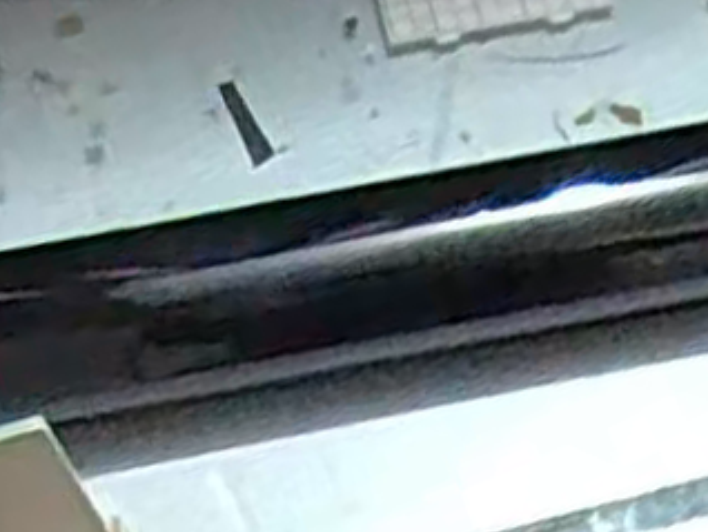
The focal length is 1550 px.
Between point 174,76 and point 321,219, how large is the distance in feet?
0.441

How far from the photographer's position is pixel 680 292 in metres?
0.991

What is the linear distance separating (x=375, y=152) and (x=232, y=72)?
108mm

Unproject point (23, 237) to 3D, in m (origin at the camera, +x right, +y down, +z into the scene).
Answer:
(-0.191, -0.016, 0.924)

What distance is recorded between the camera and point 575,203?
3.160ft

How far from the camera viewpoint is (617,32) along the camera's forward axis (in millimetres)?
981

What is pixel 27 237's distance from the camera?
92.4cm

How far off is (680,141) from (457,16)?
16.0 cm

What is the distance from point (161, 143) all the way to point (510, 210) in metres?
0.216

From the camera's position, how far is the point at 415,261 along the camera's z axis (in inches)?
37.50

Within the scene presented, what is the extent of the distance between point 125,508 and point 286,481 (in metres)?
0.093

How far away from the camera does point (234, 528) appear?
0.821 meters

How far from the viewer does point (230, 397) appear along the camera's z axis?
0.940 metres

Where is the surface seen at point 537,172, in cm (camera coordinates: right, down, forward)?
(11.3, -5.8, 95.4)

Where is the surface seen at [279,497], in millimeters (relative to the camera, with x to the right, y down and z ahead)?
(-40, 125, 839)

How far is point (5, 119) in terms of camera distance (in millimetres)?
977

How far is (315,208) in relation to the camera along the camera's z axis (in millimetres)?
946

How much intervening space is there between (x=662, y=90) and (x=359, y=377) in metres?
0.259
